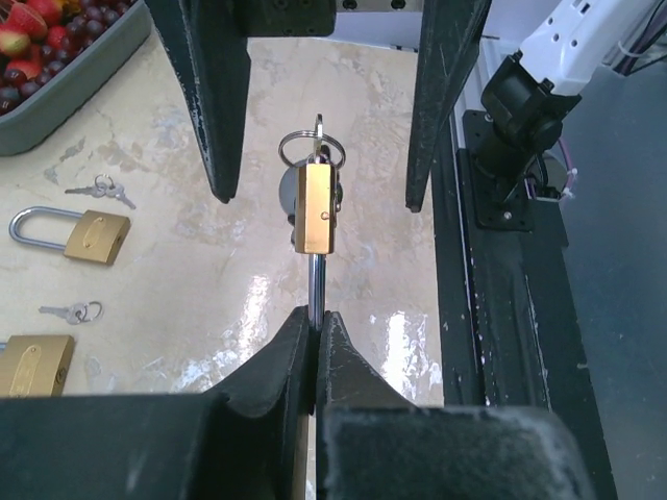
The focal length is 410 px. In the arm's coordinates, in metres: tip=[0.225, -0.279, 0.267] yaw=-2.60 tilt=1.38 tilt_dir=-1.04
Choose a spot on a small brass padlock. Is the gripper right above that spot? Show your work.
Small brass padlock: at (315, 208)
Going straight down, the gripper lands at: (317, 320)
Gap right in the picture ≈ -0.003 m
Gap up in the picture ≈ 0.018 m
Picture right, in the arm's axes = (cos(yaw), sin(yaw)) = (cos(-2.60), sin(-2.60)) = (-0.857, -0.516)
Picture up, in the arm's axes = (-sin(yaw), cos(yaw)) = (0.516, -0.857)
Move = gap right × picture right + gap up × picture up = -0.003 × (-0.857, -0.516) + 0.018 × (0.516, -0.857) = (0.012, -0.014) m
New position = tip + move = (0.225, -0.279) + (0.012, -0.014) = (0.237, -0.293) m
Distance to move = √(0.012² + (-0.014)²) = 0.018 m
Lined up (within 0.02 m)? 0.018 < 0.02, so yes
